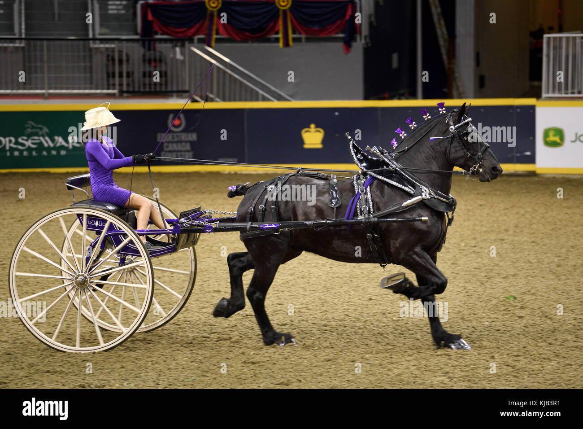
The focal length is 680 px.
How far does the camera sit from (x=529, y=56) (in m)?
25.0

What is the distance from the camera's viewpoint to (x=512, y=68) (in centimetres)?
2400

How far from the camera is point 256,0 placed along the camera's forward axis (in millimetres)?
19562

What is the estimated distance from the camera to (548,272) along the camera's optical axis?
27.6 feet

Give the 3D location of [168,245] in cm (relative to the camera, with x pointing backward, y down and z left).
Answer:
(-604, 28, 110)

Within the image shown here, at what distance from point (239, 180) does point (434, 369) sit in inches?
418

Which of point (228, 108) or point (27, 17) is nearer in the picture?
point (228, 108)

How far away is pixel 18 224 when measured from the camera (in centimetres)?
1125

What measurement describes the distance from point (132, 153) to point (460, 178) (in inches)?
308

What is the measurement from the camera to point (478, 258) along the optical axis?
364 inches

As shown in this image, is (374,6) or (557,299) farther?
(374,6)

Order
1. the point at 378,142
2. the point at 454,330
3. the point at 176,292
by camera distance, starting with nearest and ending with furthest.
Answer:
1. the point at 454,330
2. the point at 176,292
3. the point at 378,142

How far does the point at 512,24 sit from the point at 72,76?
15.1m

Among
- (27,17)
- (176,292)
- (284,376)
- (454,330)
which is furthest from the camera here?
(27,17)

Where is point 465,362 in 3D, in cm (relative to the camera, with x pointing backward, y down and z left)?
(-557, 122, -143)

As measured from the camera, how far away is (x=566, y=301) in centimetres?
726

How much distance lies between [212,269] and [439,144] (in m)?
3.94

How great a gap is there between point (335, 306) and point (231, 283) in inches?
57.0

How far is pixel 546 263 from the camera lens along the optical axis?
8.84 m

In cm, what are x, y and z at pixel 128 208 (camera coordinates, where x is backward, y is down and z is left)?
(-616, -5, 149)

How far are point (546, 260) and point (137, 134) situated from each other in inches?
413

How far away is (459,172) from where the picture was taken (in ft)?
19.1

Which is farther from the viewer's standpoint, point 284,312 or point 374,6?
point 374,6
